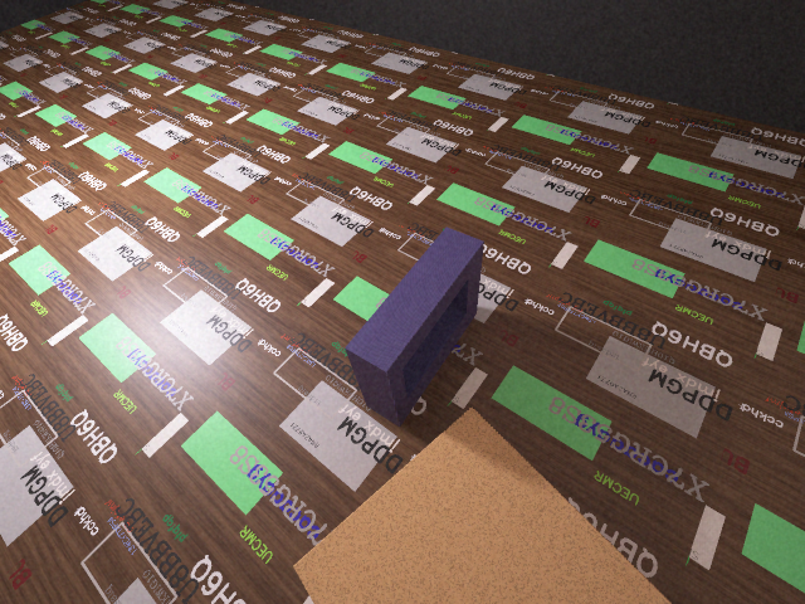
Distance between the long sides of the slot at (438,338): 0.046 meters
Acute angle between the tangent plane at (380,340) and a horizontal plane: 0 deg
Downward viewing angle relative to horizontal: 53 deg
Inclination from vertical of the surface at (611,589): 90 deg
